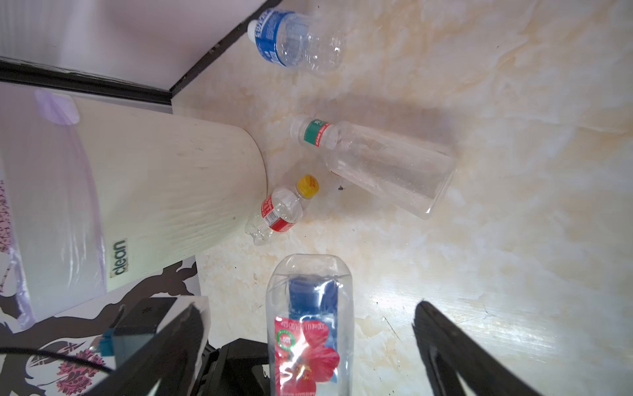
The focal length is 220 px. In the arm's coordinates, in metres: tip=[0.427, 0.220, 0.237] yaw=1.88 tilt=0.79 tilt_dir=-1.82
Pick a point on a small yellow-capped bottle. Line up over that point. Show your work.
Small yellow-capped bottle: pixel (278, 214)
Spot straight below the gripper: (425, 220)
Gap right in the image ≈ -0.186 m
Gap up in the image ≈ -0.008 m (measured in the arm's xy plane; from this camera angle, the point appears above the landing spot)
Image right, in the arm's axes = (cos(yaw), sin(yaw)) = (cos(1.88), sin(1.88)) = (-0.304, 0.953)
Image up, in the arm's axes = (-sin(yaw), cos(yaw)) = (-0.953, -0.304)
Move = gap right · image right + gap up · image up = -0.186 · (-0.304, 0.953) + (-0.008) · (-0.953, -0.304) = (0.064, -0.175) m
Goal = tip + move = (0.427, 0.220) + (0.064, -0.175) = (0.491, 0.045) m
Distance to move = √(0.064² + (-0.175)²) = 0.186 m
Lined up before the move (within 0.02 m)? 0.186 ≥ 0.02, so no
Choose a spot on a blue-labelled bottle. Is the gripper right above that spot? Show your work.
Blue-labelled bottle: pixel (295, 41)
Spot straight below the gripper: (425, 220)
Gap right in the image ≈ -0.162 m
Gap up in the image ≈ 0.224 m
Image right, in the arm's axes = (cos(yaw), sin(yaw)) = (cos(1.88), sin(1.88)) = (-0.304, 0.953)
Image up, in the arm's axes = (-sin(yaw), cos(yaw)) = (-0.953, -0.304)
Move = gap right · image right + gap up · image up = -0.162 · (-0.304, 0.953) + 0.224 · (-0.953, -0.304) = (-0.164, -0.222) m
Goal = tip + move = (0.427, 0.220) + (-0.164, -0.222) = (0.263, -0.002) m
Distance to move = √((-0.164)² + (-0.222)²) = 0.276 m
Lined up (within 0.02 m)? 0.276 ≥ 0.02, so no
